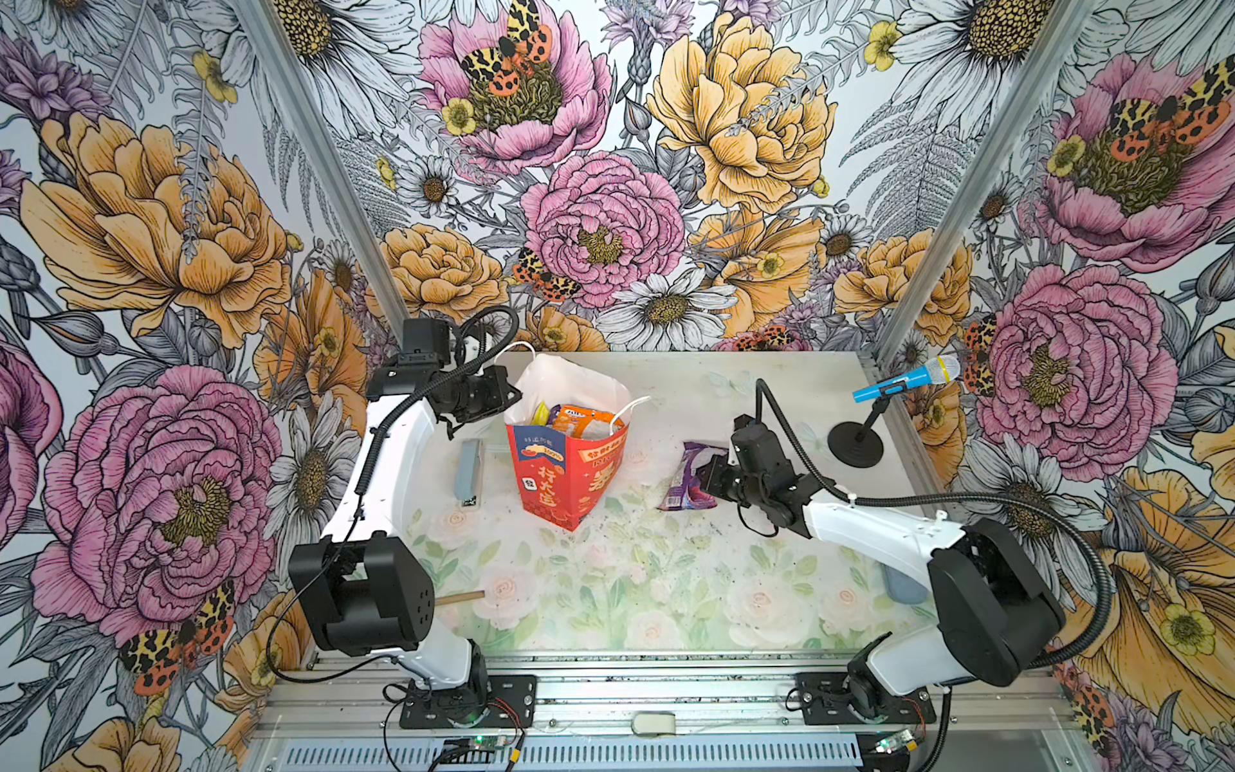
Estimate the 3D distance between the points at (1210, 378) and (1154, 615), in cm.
31.2
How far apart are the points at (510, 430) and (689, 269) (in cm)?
56.1
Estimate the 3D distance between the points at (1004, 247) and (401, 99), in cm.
108.8
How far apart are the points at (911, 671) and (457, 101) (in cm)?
107.7
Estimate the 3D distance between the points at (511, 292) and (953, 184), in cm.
93.3
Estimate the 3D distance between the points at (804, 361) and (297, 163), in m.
1.146
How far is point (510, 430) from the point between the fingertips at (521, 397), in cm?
7.6
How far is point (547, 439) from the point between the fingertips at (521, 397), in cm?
9.4
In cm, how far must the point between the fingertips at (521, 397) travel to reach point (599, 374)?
13.8
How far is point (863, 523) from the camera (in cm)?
55.8
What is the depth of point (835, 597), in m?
0.861
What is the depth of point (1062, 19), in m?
0.724
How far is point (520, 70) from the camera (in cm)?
80.1
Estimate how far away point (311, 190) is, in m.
0.864
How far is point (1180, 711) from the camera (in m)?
0.604
